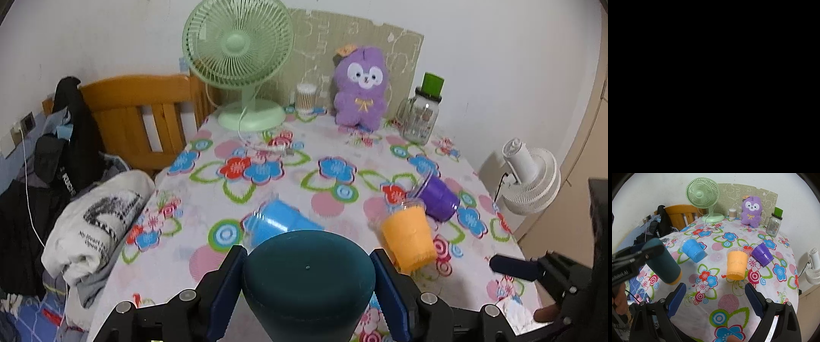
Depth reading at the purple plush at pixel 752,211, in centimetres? 38.1
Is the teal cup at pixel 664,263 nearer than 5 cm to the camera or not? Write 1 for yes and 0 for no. 0
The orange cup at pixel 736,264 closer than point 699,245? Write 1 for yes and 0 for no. 1
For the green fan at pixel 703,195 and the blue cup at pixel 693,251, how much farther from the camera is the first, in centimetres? 6.3
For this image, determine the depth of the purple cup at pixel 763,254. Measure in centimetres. 23.9
